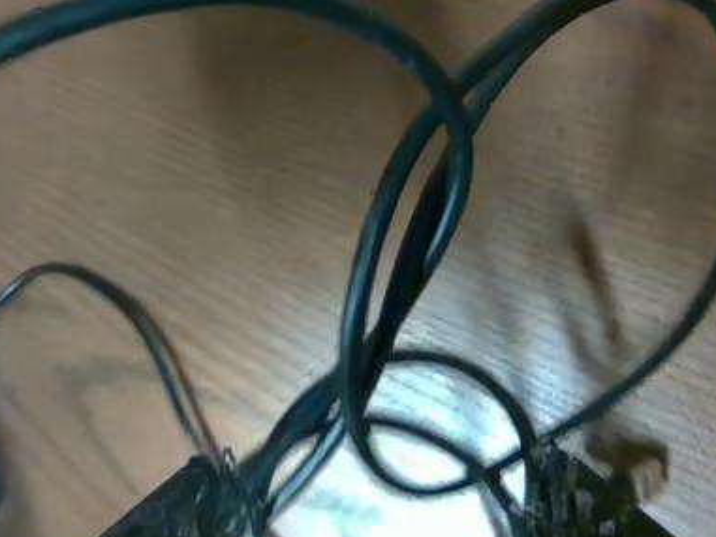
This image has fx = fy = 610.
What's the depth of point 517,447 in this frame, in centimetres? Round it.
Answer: 21 centimetres
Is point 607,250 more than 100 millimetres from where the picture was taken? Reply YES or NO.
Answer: YES
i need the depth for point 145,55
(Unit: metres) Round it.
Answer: 0.27 metres
